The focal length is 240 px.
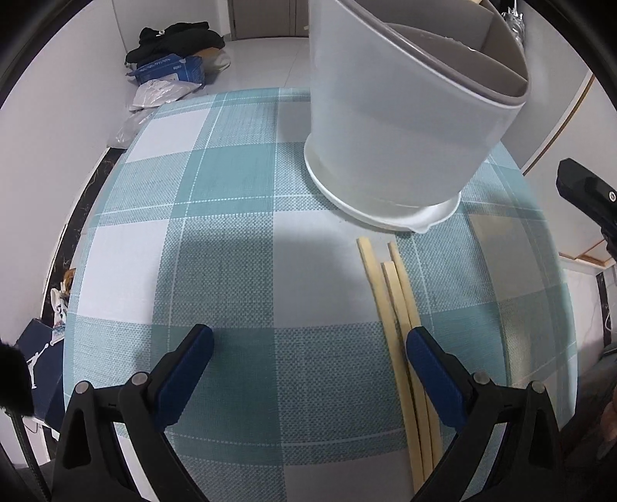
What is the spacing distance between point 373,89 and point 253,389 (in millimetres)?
143

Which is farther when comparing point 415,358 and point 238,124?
point 238,124

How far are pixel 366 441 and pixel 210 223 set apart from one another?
0.160m

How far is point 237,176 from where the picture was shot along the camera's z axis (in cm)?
16.2

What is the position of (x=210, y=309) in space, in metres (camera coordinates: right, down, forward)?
(-0.054, 0.025, 0.123)

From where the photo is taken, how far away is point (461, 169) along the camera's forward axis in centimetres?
9.3

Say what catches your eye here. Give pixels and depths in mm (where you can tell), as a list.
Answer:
- shoe box (34, 347)
- teal checked tablecloth (231, 251): 138 mm
- pale grey utensil holder (405, 135): 80 mm

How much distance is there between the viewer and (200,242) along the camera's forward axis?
0.139 m

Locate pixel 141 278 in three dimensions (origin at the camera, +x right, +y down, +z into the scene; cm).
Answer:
(-10.8, 1.0, 12.6)

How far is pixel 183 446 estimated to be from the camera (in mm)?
89

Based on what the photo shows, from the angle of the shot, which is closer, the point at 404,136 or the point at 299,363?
the point at 404,136

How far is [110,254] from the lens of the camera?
0.131 m

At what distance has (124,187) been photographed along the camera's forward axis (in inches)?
6.12

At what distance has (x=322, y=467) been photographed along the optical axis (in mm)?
91

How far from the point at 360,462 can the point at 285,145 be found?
226 mm

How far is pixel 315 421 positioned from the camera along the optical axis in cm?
10.2

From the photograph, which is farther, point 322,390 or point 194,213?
point 194,213

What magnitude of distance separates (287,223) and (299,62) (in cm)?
163.0
